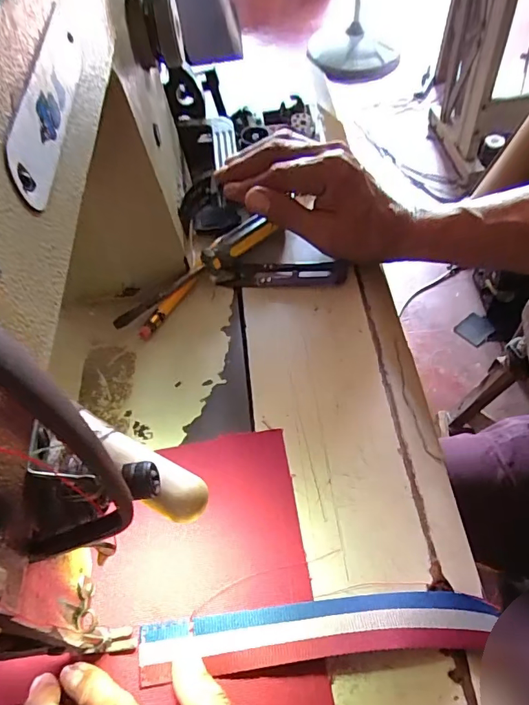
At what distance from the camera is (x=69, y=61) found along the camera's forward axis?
214 millimetres

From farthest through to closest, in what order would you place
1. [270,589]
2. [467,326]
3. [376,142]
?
[376,142], [467,326], [270,589]

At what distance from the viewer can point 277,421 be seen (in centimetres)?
29.4

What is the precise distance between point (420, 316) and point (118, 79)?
3.990ft

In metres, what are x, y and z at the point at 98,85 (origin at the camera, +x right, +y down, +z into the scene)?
(-0.075, -0.117, 0.247)

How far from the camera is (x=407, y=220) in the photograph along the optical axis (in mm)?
370

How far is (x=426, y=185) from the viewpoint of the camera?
5.852ft

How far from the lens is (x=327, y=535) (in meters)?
0.242

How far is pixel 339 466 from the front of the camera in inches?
10.60

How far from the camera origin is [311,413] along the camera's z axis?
0.297 metres

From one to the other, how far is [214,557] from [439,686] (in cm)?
13.4

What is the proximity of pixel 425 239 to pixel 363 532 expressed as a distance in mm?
243

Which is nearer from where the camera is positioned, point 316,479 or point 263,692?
point 263,692

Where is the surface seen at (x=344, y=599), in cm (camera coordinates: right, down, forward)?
(4.3, 13.2, 21.3)

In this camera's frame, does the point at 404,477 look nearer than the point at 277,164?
Yes

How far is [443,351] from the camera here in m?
1.291

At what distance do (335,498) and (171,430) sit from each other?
119 mm

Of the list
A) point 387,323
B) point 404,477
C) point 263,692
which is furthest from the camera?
point 387,323

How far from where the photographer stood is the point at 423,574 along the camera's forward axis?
22.1cm

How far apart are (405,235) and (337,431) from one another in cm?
17.6

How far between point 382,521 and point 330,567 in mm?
40

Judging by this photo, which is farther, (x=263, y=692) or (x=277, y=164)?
(x=277, y=164)

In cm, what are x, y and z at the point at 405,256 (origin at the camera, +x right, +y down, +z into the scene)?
(11.7, -6.9, 38.4)
